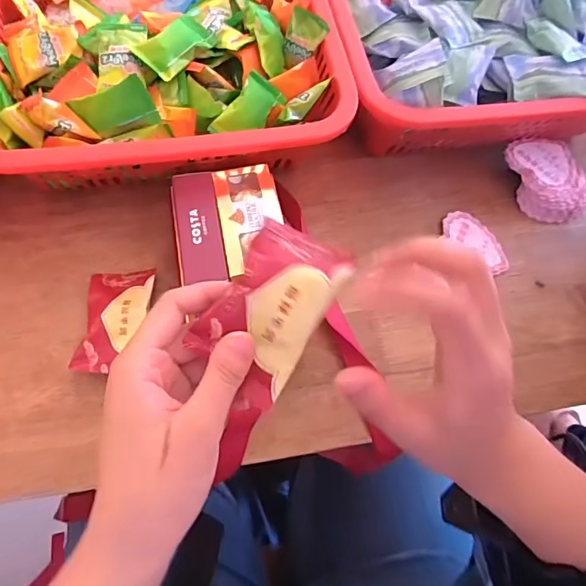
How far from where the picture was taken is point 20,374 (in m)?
0.346

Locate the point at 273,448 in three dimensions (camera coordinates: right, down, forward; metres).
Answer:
(-0.017, 0.108, 0.363)

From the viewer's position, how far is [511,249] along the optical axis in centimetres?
44.4

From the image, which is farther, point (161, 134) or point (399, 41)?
point (399, 41)

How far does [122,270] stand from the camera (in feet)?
1.255

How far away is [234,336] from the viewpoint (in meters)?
0.225

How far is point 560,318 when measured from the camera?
43.0 centimetres

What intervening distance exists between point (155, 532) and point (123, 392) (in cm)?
5.6

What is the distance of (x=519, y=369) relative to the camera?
1.333 feet

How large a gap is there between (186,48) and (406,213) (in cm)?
24.5

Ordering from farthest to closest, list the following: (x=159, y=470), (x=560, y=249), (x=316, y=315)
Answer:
(x=560, y=249), (x=316, y=315), (x=159, y=470)

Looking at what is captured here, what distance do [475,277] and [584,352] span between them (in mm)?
274

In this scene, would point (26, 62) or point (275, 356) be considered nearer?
point (275, 356)

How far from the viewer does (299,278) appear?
221 mm

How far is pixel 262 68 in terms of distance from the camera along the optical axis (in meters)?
0.358

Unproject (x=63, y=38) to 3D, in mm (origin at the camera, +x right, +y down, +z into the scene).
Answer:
(-179, -198, 322)

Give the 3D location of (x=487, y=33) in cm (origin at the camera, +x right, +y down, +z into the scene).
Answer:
(16.5, -22.3, 38.5)

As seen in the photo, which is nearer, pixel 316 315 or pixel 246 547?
pixel 316 315

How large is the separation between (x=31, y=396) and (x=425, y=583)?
39.9 centimetres

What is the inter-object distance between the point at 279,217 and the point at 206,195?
0.058 metres

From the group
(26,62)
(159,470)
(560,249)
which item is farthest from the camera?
(560,249)

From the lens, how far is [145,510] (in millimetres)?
204

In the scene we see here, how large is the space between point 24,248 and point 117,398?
233 millimetres
